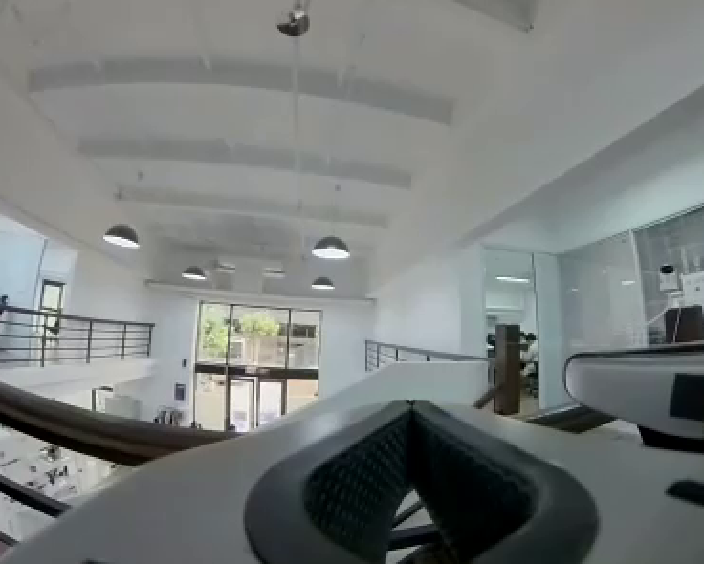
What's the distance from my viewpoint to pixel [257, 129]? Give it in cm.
343.1 cm
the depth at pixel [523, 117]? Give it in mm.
1742 mm
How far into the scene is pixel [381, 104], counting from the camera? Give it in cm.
278.5 cm
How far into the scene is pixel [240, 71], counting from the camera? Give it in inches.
102.7 in
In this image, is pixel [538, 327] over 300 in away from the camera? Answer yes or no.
no
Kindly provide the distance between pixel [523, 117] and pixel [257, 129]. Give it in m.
3.110 m
